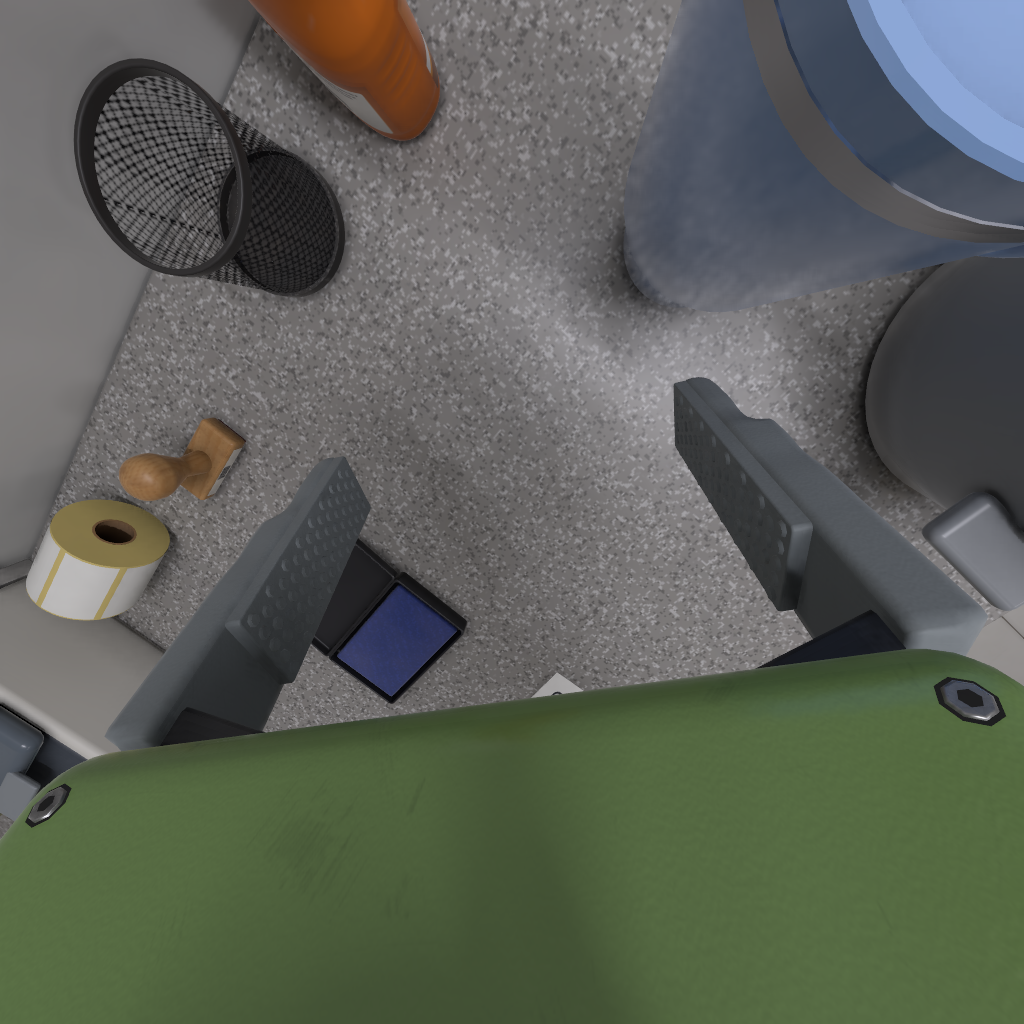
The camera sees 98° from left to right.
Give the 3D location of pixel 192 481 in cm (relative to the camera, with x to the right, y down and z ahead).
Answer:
(-24.9, -2.4, 34.7)

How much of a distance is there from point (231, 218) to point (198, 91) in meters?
0.116

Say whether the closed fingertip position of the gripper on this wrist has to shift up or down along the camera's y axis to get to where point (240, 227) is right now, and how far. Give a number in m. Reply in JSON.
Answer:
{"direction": "up", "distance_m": 0.112}

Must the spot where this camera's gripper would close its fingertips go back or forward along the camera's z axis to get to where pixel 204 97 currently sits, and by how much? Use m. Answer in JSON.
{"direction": "forward", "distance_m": 0.044}

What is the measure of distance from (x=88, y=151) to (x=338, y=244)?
4.54 inches

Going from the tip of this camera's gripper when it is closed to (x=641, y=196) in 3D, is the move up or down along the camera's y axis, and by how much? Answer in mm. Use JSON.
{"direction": "up", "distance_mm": 89}

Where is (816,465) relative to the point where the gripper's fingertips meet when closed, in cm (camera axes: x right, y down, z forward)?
(6.0, 1.1, -5.9)

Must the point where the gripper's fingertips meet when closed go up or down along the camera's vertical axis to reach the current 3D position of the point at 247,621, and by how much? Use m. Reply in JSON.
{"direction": "down", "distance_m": 0.042}

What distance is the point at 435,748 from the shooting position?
0.149 ft

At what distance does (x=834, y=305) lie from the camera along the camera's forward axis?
0.270 metres

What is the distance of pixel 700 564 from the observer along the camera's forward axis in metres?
0.336

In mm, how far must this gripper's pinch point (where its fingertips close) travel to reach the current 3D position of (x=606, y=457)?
187

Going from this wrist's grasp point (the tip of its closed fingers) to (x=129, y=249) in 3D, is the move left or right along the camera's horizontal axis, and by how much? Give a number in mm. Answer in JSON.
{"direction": "left", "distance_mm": 183}

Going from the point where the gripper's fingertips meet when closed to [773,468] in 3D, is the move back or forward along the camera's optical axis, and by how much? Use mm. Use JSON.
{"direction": "back", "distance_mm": 57}

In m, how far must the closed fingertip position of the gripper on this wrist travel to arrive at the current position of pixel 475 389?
0.182

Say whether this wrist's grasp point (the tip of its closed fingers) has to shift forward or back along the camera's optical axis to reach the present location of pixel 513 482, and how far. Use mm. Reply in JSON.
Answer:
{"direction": "forward", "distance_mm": 188}

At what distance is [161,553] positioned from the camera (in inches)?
14.25

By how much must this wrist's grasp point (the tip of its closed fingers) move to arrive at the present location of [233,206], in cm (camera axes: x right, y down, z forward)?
(-18.0, -17.9, 14.5)

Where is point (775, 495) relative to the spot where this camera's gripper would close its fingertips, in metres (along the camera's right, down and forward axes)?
(0.050, 0.017, -0.062)
